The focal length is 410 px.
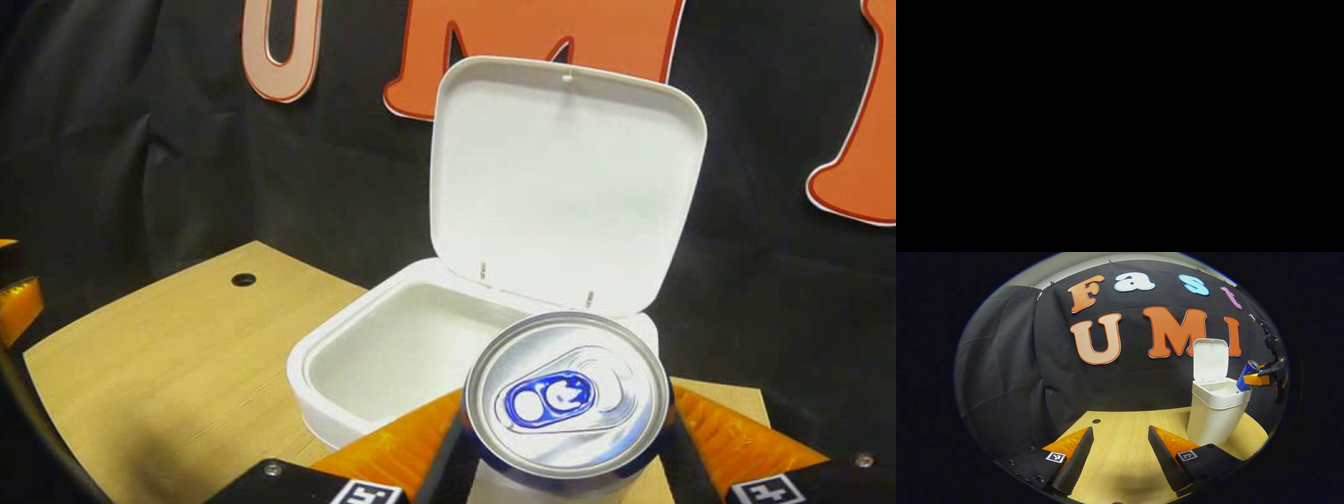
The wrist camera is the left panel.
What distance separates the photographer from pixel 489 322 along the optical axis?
0.311 metres

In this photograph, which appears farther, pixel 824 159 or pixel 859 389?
pixel 859 389

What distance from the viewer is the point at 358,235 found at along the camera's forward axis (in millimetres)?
621

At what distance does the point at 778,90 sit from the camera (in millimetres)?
237

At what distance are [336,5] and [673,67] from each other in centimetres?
41.4

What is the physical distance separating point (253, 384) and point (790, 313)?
0.707 metres

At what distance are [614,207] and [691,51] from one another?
19.4 cm

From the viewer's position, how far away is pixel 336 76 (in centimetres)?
47.1

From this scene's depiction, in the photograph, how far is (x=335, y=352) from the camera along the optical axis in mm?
242

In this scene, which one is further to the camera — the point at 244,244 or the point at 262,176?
the point at 244,244

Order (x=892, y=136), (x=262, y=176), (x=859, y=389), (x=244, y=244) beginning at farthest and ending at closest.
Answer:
(x=244, y=244)
(x=262, y=176)
(x=859, y=389)
(x=892, y=136)

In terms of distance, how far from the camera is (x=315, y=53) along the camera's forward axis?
469mm

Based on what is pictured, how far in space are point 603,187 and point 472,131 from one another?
100 mm

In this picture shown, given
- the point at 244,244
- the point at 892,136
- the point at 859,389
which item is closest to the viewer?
the point at 892,136

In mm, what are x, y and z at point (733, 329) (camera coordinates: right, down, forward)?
(348, 121, 405)

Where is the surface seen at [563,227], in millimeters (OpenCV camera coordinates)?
(79, -20, 269)

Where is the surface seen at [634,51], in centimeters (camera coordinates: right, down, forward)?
(15.4, -20.1, 28.4)

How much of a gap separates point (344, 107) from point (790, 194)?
54.0cm

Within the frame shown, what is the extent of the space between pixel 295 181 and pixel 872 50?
0.797 meters

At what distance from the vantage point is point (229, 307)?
633 mm

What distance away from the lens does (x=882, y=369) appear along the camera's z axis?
28.3 cm

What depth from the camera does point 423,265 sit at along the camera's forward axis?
0.328m
